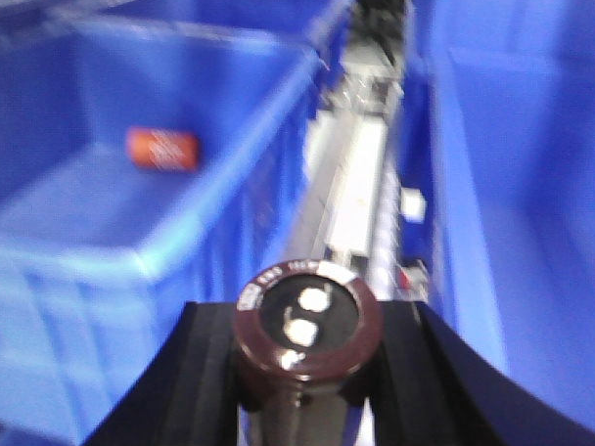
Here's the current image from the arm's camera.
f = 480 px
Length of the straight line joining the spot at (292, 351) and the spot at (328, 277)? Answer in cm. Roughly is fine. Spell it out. two centimetres
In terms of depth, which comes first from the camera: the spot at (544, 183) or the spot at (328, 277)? the spot at (328, 277)
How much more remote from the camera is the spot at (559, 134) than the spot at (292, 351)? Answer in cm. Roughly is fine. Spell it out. forty-five centimetres
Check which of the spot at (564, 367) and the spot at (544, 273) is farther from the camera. the spot at (544, 273)
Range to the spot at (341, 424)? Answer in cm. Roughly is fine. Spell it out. ten centimetres
